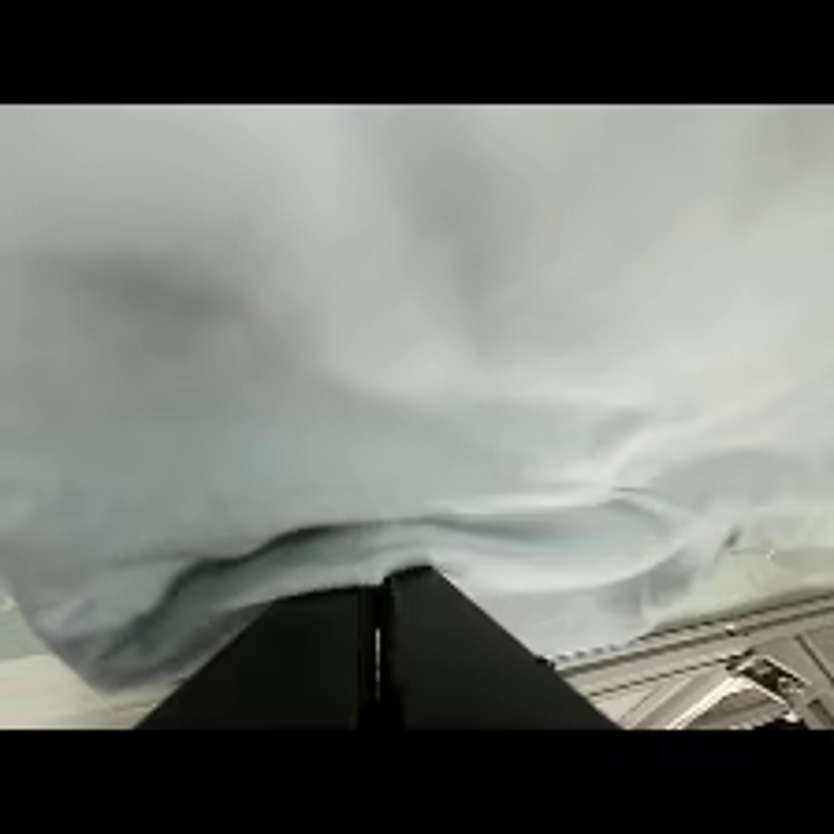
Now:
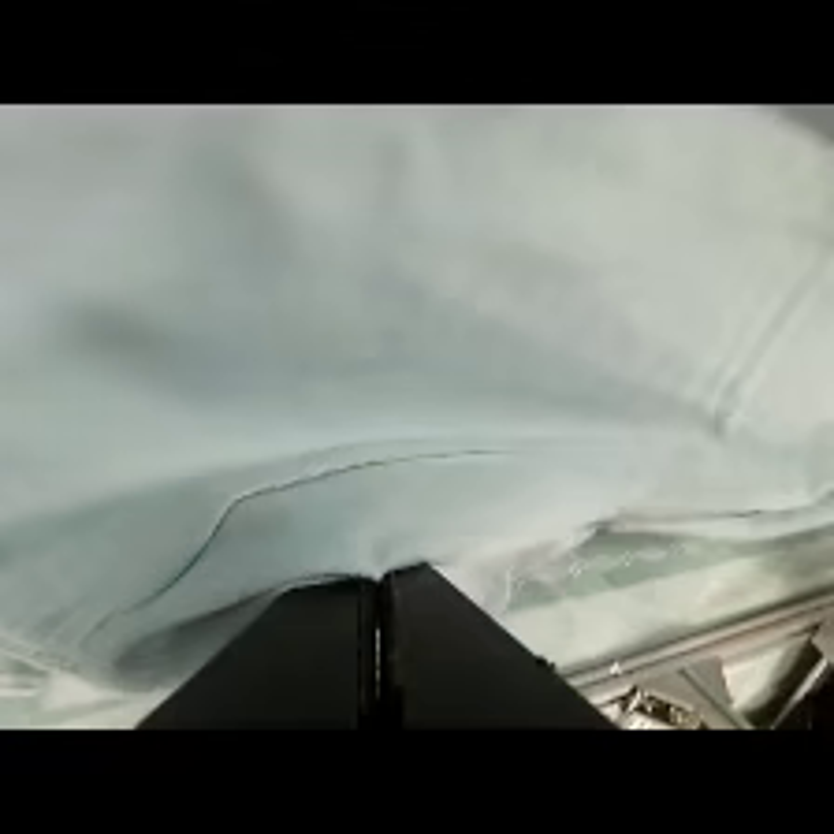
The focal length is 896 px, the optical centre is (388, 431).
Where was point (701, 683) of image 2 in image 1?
[820, 656]
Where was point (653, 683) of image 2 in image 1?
[767, 647]
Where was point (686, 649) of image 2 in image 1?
[809, 619]
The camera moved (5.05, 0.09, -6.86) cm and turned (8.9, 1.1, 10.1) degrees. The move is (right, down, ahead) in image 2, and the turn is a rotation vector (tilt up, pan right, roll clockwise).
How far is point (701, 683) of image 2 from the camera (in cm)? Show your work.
In image 1: (820, 656)
Lens distortion: small
Without the rotation = (820, 656) rotated by (-8.9, -1.1, -10.1) degrees = (865, 725)
Shift in x = 865 - 701 = 164 px
Pixels from centre = 865 - 388 = 477 px
Depth = (focal length * move right - pixels from centre * move ahead) / shift = (896 * 5.05 - 477 * (-6.86)) / 164 = (4524.8 - (-3272.22)) / 164 = 7797.02 / 164 = 47.5 cm
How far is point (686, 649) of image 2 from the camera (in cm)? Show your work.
In image 1: (809, 619)
Lens distortion: small
Without the rotation = (809, 619) rotated by (-8.9, -1.1, -10.1) degrees = (844, 688)
Shift in x = 844 - 686 = 158 px
Pixels from centre = 844 - 388 = 456 px
Depth = (focal length * move right - pixels from centre * move ahead) / shift = (896 * 5.05 - 456 * (-6.86)) / 158 = (4524.8 - (-3128.16)) / 158 = 7652.96 / 158 = 48.4 cm
